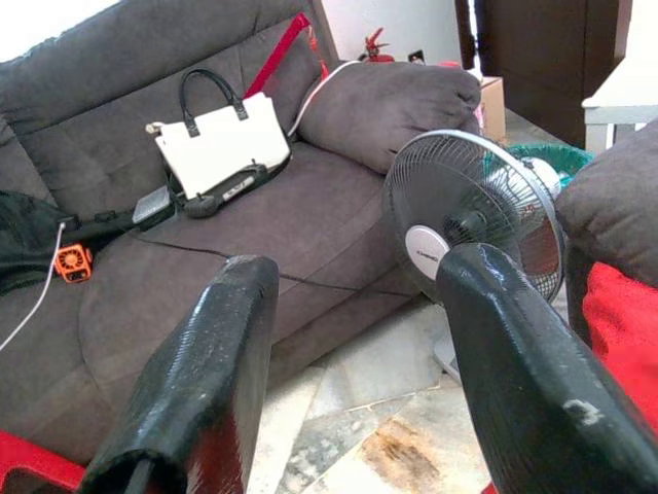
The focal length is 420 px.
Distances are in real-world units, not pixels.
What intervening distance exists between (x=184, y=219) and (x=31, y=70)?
0.571 metres

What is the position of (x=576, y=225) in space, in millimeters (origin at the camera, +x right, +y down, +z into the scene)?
(262, -21, 444)

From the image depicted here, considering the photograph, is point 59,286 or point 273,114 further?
point 273,114

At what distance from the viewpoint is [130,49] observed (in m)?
1.055

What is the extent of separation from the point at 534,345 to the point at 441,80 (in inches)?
33.55

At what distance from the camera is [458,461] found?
2.558 feet

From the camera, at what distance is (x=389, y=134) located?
81.1cm

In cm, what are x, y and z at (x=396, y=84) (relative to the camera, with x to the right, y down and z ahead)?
(13.6, -33.4, 86.7)

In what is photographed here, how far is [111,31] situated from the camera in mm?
1046

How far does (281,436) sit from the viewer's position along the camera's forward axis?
36.51 inches

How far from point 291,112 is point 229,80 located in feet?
0.592

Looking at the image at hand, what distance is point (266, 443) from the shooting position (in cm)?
92.7

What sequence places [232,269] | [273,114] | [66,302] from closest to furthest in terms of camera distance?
[232,269] → [66,302] → [273,114]

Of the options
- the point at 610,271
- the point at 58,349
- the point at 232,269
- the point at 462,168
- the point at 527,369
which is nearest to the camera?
the point at 527,369

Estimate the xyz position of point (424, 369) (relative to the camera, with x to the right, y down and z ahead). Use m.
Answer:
(0.212, 0.281, 0.949)

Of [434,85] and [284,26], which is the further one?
[284,26]

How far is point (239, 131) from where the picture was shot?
3.308 feet

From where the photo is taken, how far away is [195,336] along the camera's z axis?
0.209 ft

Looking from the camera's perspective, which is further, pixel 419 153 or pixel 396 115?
pixel 396 115

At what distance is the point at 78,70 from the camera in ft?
3.396

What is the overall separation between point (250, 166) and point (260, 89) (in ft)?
0.790

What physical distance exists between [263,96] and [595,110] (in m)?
0.796

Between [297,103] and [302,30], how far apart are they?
184mm
